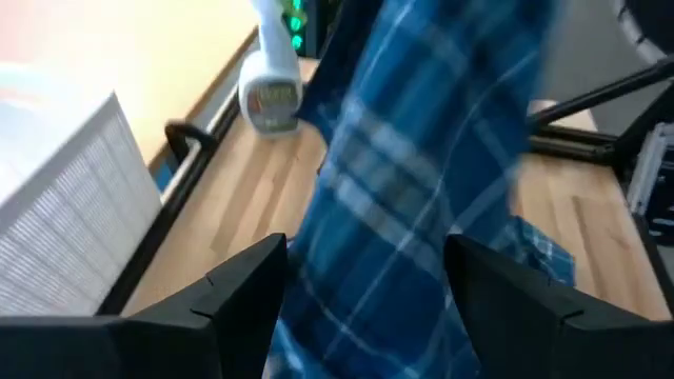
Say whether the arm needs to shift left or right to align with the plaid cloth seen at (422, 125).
Right
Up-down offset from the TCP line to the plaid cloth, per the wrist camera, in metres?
Up: 0.040 metres
